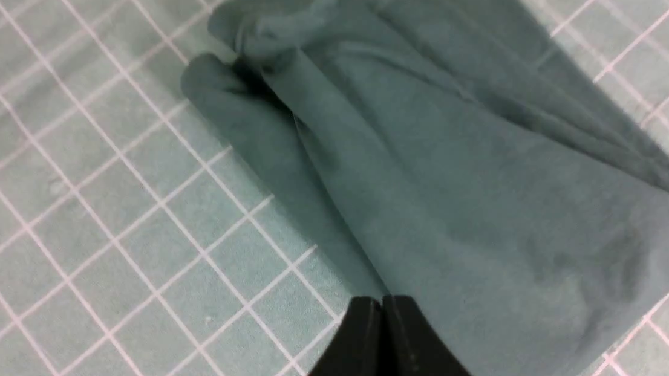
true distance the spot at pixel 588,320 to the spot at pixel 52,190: 0.373 m.
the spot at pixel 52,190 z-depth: 0.402 m.
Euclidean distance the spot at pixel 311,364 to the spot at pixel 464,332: 0.105 m.
